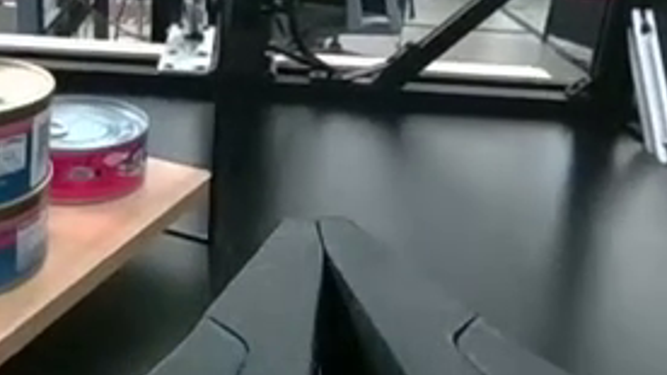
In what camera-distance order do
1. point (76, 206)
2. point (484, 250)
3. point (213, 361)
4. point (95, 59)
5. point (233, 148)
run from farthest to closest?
point (95, 59) → point (233, 148) → point (484, 250) → point (76, 206) → point (213, 361)

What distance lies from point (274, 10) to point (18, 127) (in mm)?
452

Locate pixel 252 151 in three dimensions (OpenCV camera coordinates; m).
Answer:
(-0.066, -0.030, 0.628)

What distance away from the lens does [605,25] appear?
2.537 ft

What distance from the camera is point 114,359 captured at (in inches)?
14.70

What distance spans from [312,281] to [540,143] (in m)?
0.656

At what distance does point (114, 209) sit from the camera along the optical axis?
0.416 meters

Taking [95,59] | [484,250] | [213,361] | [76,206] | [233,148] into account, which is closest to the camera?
[213,361]

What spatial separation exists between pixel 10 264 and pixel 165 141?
0.306 meters

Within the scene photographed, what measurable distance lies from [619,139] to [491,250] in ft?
0.941

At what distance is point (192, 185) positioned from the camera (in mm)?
455

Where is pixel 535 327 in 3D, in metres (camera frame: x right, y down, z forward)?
(0.107, 0.074, 0.443)

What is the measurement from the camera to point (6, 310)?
1.073ft

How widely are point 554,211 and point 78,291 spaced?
0.360m

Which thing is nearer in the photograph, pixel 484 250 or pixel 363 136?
pixel 484 250

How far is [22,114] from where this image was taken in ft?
1.026

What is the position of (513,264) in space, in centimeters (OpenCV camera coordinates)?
(11.0, 4.7, 50.6)

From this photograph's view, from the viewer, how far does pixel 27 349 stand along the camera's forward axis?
373 mm

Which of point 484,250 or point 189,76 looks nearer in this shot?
point 484,250

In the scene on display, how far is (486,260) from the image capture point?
0.505m

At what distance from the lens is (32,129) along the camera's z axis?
321 millimetres

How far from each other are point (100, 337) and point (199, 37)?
53.5 cm
